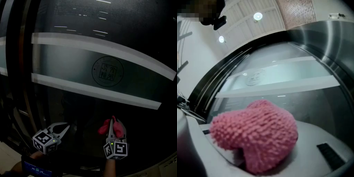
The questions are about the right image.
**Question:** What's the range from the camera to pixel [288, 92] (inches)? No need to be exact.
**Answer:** about 6 inches

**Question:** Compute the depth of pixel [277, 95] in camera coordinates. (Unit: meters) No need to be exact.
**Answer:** about 0.15 meters

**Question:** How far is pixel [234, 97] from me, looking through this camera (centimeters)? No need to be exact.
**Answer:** about 23 centimeters

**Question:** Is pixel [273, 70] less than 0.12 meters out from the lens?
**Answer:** no

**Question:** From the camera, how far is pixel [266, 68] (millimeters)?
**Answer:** about 280 millimeters

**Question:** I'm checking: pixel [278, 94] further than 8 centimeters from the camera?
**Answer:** yes

